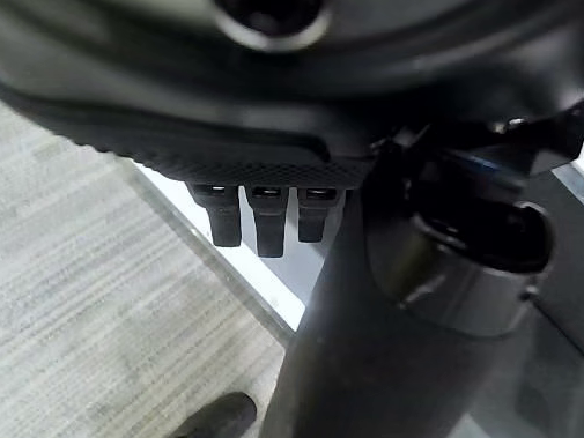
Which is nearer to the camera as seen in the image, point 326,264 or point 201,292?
point 326,264

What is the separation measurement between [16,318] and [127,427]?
223mm

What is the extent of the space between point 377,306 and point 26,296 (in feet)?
2.034

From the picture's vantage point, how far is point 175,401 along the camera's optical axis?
52.0 cm

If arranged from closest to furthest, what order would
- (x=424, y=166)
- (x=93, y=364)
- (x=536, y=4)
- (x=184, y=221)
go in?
1. (x=536, y=4)
2. (x=424, y=166)
3. (x=93, y=364)
4. (x=184, y=221)

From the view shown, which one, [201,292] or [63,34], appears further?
[201,292]

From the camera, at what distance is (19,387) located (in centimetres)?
47.9

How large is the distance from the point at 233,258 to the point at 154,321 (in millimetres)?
186

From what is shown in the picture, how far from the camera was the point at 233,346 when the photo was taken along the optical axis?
1.872ft

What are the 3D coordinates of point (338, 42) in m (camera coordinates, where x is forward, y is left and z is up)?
(0.048, -0.006, 0.023)

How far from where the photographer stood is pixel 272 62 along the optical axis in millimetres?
51

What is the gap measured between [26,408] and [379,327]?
0.604 m

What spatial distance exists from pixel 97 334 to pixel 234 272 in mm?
232

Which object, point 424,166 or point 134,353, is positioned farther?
point 134,353

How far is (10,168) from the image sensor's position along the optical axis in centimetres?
58.9

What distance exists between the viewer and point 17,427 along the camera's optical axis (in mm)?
461

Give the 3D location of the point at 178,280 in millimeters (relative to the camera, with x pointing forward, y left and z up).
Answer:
(589, 189, -103)

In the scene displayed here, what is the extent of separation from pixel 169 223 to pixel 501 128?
2.014ft

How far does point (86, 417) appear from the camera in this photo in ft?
1.590

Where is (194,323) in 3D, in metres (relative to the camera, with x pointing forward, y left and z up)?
(0.569, 0.159, -0.171)

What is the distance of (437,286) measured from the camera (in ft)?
0.196

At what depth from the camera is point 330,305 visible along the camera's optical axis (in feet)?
0.243

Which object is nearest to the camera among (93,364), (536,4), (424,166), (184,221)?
(536,4)
